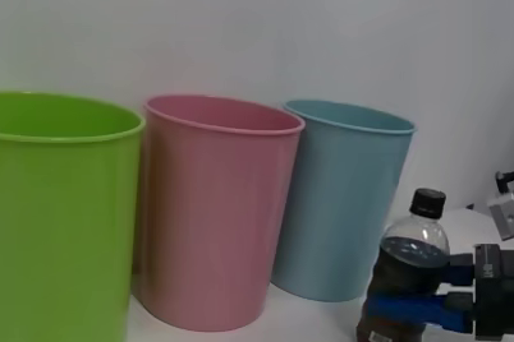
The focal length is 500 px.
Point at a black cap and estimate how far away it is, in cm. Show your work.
Location: (425, 202)
Edge pixels: (413, 199), (443, 206)
Apparent span = sqrt((443 - 413)^2 + (206 - 199)^2) = 31 px
Real span ≈ 2.8 cm
Distance from the camera = focal length * real span / apparent span = 500 * 2.8 / 31 = 45.2 cm
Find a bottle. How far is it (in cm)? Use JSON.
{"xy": [416, 253], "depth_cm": 44.9}
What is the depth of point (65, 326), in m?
0.391
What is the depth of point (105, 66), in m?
0.496
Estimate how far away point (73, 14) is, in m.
0.465
